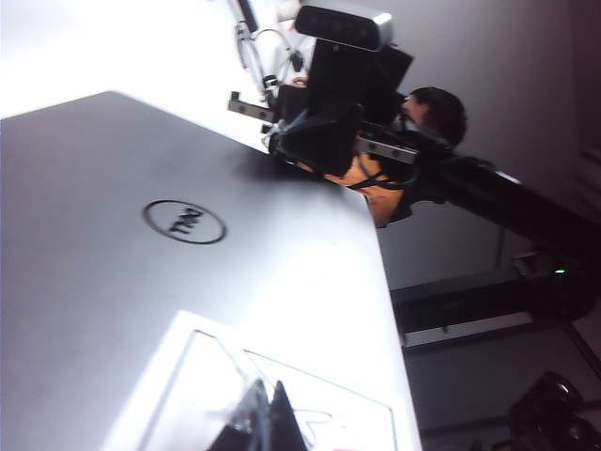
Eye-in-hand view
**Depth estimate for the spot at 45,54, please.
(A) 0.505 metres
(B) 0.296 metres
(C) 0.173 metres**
B

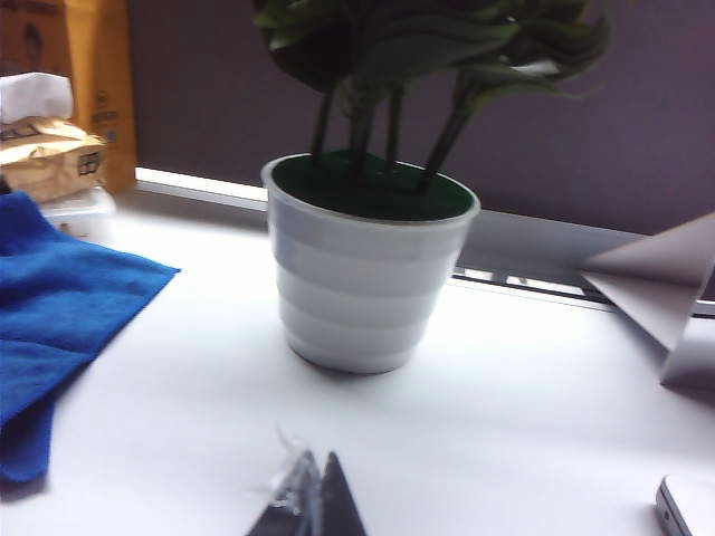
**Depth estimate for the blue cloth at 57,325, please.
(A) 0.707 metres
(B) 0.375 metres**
B

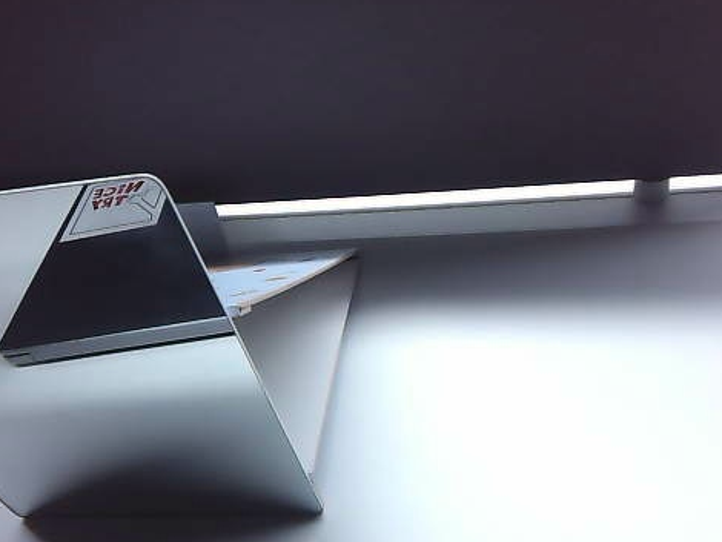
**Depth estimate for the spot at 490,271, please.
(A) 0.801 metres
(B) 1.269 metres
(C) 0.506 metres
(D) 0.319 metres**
C

